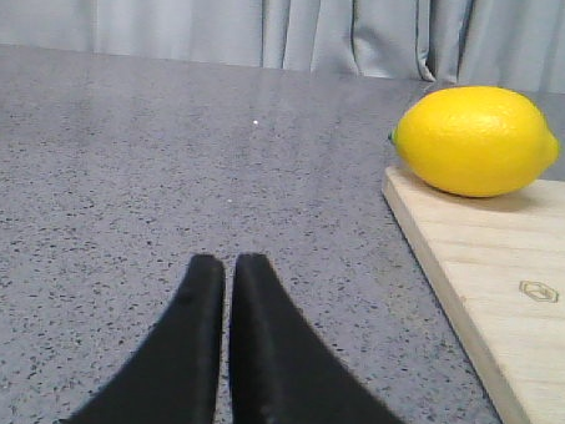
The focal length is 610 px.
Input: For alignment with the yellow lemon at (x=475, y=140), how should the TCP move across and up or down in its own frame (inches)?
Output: It's 5.4 inches right and 2.2 inches down.
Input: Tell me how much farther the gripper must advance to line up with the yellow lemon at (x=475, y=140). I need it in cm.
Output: That'd be 21.5 centimeters.
